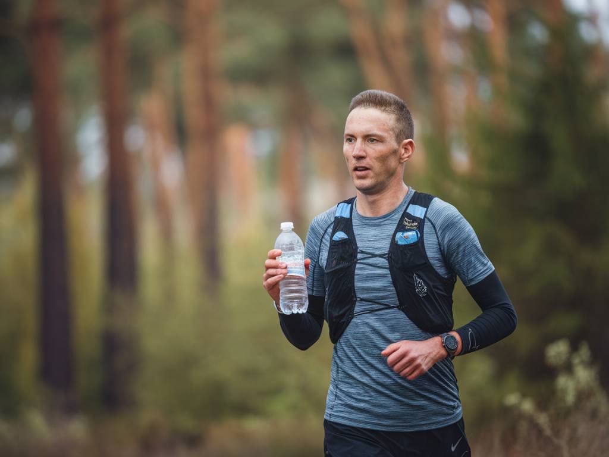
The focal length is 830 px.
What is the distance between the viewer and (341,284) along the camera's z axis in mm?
3270

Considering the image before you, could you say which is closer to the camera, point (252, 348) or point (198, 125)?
point (252, 348)

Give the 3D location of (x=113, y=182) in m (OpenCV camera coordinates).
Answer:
(-4.80, -1.16, 20.88)

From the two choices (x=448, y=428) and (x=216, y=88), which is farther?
(x=216, y=88)

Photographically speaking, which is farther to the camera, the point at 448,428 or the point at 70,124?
the point at 70,124

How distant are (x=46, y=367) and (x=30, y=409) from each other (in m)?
1.85

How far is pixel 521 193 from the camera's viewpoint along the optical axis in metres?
9.98

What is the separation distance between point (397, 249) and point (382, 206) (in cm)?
22

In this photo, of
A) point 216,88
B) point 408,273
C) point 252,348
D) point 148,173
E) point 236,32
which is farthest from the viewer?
point 148,173

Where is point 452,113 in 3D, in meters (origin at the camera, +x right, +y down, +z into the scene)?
(4.28, -3.32, 23.89)

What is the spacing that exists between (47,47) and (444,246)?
57.4 ft

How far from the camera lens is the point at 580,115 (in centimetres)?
971

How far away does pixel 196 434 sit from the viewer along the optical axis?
12.5 meters

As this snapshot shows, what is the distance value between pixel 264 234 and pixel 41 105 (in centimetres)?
709

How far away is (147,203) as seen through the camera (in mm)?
66812

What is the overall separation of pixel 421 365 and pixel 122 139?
18579 millimetres

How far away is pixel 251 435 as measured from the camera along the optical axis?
10.4m

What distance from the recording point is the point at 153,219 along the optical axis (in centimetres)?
6247

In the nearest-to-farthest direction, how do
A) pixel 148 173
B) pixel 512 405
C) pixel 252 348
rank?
pixel 512 405
pixel 252 348
pixel 148 173

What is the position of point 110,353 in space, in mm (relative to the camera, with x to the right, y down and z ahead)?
(-4732, 3036, 20203)

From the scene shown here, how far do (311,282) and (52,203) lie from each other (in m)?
16.4

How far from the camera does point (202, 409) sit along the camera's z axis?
14.2m

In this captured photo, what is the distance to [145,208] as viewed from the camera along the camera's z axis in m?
64.6
